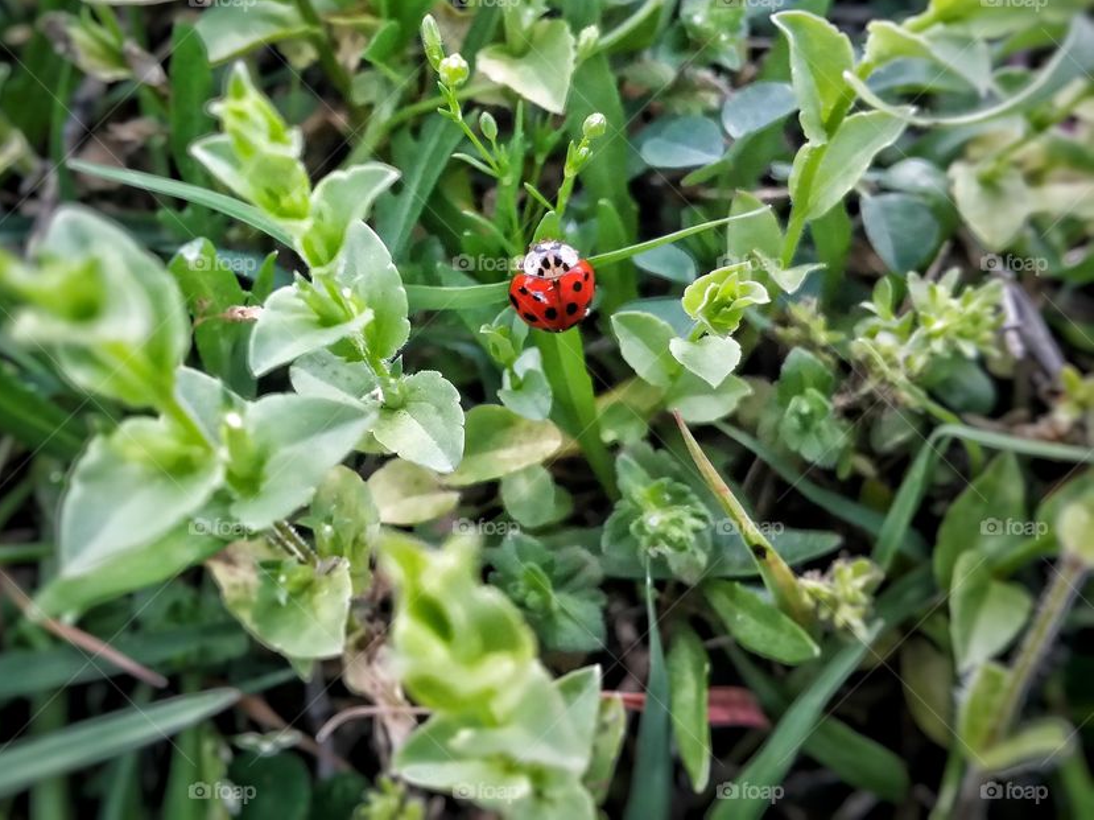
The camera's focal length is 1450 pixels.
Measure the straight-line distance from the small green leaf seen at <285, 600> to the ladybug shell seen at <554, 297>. It's about 2.5 cm.
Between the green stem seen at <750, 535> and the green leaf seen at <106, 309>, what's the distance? I get 4.5 cm.
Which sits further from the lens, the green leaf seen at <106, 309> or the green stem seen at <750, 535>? My answer is the green stem.
